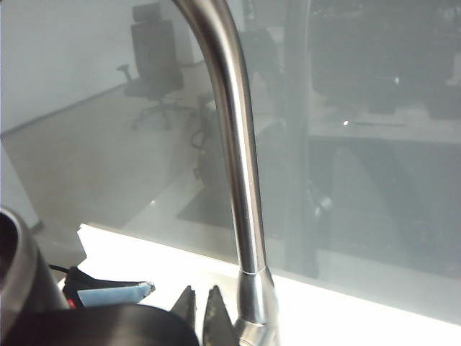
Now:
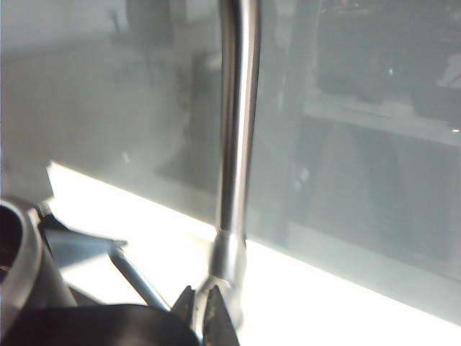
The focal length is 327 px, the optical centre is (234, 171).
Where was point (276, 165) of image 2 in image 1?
[290, 195]
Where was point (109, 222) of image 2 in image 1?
[140, 275]
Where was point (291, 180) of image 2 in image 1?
[307, 208]
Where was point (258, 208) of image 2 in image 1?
[281, 240]
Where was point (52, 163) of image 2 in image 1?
[82, 225]
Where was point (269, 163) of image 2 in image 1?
[283, 194]
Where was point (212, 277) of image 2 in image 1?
[243, 321]
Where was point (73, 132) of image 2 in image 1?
[96, 193]
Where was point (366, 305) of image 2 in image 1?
[412, 327]
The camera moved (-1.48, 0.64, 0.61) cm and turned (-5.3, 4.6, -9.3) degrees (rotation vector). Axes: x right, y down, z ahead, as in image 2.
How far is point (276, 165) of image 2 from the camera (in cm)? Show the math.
In image 1: (290, 195)
Lens distortion: small
With the camera's turn undone = (290, 195) rotated by (5.3, -4.6, 9.3) degrees = (261, 171)
Parallax in x = 261 - 276 = -15 px
Pixels from centre = 261 - 234 = 27 px
Depth = (focal length × move right - pixels from centre × move ahead) / parallax = (327 × (-1.48) - 27 × 0.61) / (-15) = (-483.96 - 16.47) / (-15) = -500.43 / (-15) = 33.4 cm
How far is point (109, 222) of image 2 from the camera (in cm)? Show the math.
In image 1: (140, 275)
Lens distortion: small
With the camera's turn undone = (140, 275) rotated by (5.3, -4.6, 9.3) degrees = (100, 227)
Parallax in x = 100 - 109 = -9 px, too small to triangulate
Depth by eye ≈ 45.4 cm
